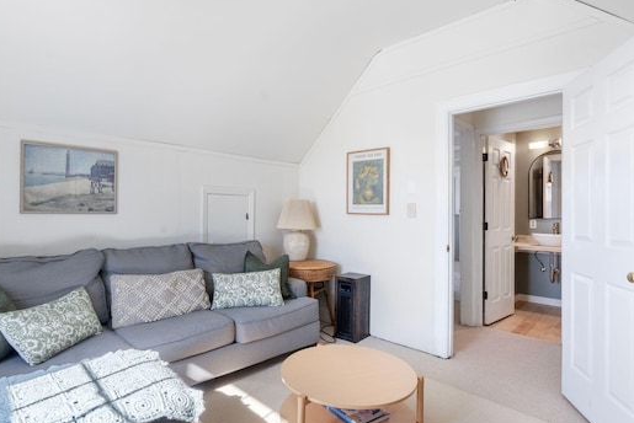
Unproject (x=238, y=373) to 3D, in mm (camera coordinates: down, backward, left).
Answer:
(1162, -2541, 569)

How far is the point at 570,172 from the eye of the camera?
2.25 m

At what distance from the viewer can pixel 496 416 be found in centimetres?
209

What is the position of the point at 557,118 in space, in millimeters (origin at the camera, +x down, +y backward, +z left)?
(-778, -3151, -2010)

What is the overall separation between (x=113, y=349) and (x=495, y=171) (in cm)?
387

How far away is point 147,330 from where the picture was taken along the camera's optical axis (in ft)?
6.94

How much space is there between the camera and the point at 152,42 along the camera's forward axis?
2.27 meters

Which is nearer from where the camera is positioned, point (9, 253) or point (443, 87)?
point (9, 253)

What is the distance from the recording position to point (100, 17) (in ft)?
6.57

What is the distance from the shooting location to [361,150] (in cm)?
349

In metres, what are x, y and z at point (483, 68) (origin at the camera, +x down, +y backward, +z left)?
(-1.07, -2.77, -1.23)

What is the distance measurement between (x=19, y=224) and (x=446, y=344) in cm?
323

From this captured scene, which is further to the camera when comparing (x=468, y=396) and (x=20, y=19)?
(x=468, y=396)

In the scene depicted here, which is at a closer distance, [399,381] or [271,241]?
[399,381]

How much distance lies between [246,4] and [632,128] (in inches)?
85.5

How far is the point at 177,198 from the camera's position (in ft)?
10.3

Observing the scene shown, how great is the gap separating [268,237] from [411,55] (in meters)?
2.20

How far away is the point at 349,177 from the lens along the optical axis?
11.8 ft

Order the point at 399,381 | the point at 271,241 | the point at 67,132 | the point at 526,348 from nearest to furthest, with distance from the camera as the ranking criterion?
the point at 399,381
the point at 67,132
the point at 526,348
the point at 271,241

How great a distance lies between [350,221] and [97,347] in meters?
2.37

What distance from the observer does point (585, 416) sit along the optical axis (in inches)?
81.3

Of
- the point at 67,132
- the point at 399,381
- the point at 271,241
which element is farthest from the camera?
the point at 271,241

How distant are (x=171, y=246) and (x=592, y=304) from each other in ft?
9.15
